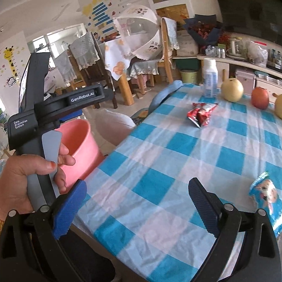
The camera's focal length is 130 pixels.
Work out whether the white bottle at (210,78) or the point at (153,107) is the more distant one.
the point at (153,107)
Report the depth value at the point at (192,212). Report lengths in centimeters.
about 16.8 cm
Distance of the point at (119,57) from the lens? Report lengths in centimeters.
about 112.9 cm
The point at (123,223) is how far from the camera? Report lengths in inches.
about 7.1 in
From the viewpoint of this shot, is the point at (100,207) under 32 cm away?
yep
